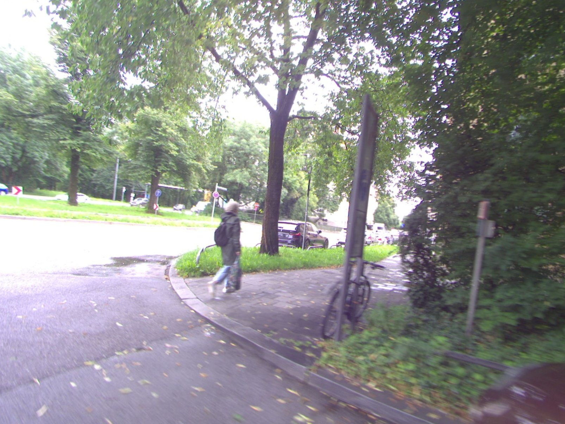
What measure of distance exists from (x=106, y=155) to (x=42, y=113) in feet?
19.4

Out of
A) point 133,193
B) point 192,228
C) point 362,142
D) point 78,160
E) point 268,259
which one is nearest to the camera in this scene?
point 362,142

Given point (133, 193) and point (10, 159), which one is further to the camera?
point (133, 193)

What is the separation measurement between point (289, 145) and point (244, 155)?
34.9 meters

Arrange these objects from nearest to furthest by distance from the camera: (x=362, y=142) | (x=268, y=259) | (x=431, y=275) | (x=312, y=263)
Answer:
(x=362, y=142)
(x=431, y=275)
(x=268, y=259)
(x=312, y=263)

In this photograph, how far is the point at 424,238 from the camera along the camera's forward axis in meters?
5.89

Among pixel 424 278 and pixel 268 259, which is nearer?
pixel 424 278

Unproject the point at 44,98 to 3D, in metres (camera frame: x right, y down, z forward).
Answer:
(-18.86, -8.63, 28.60)

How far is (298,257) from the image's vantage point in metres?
11.3

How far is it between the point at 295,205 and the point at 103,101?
183ft

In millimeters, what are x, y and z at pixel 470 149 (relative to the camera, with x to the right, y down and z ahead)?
(2811, -896, 5149)

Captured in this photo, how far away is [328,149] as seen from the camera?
38.2ft

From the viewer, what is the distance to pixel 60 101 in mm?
27689

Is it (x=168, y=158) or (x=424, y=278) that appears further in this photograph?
(x=168, y=158)

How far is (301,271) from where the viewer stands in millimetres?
9581

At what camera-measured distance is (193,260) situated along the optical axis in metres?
8.39

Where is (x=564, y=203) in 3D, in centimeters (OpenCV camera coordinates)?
(368, -11, 443)

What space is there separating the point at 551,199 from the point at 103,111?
6.64 m

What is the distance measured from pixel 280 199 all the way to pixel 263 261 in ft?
7.36

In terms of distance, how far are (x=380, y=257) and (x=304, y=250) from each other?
563 cm

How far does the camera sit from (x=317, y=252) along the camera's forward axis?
574 inches

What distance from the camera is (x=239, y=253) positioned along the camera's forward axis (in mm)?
6054

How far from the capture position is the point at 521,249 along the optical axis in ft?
13.3
